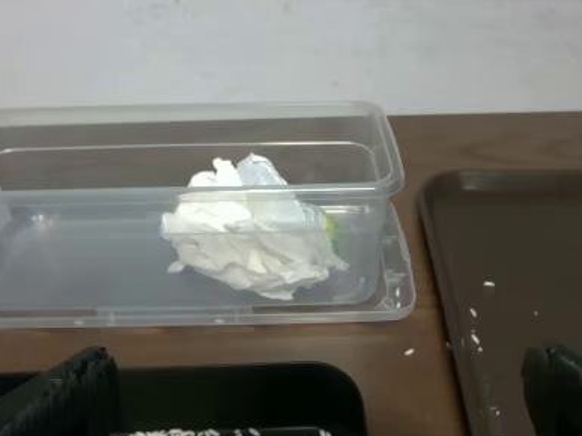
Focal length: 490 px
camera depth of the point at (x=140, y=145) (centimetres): 39.8
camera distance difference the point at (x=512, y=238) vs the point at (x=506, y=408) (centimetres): 12.0
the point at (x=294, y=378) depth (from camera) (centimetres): 24.9
